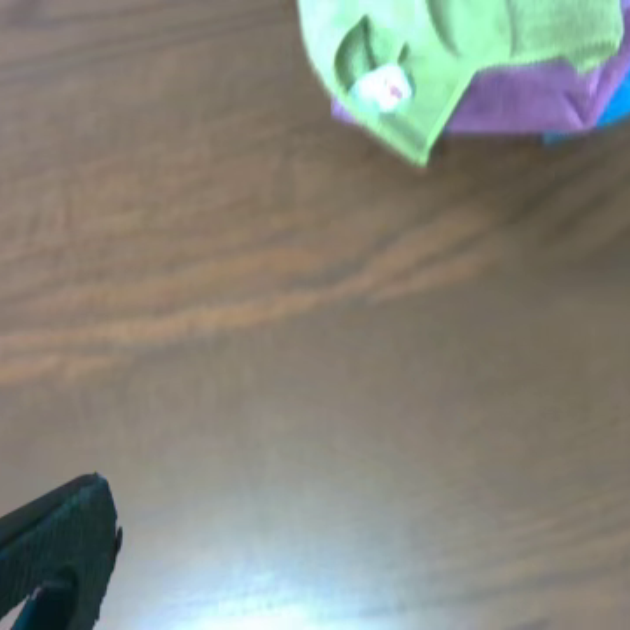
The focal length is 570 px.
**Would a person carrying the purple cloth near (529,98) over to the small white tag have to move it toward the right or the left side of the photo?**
left

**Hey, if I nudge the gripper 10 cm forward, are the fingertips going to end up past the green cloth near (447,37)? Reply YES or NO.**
NO

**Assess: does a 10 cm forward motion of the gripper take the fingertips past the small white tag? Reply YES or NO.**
NO

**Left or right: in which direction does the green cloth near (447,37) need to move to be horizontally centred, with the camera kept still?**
left

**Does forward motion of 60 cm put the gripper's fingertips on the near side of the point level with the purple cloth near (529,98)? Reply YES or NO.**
NO

